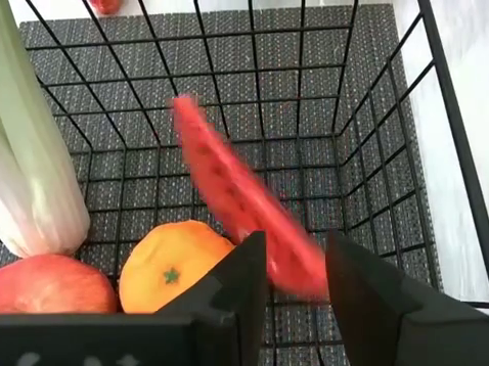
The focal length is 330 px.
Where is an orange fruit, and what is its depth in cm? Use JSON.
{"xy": [180, 249], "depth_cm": 19.0}
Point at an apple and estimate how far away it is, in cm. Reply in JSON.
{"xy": [46, 284], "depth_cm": 18.2}
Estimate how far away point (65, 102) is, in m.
0.286
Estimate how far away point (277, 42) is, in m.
0.298
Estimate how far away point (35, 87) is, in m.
0.180
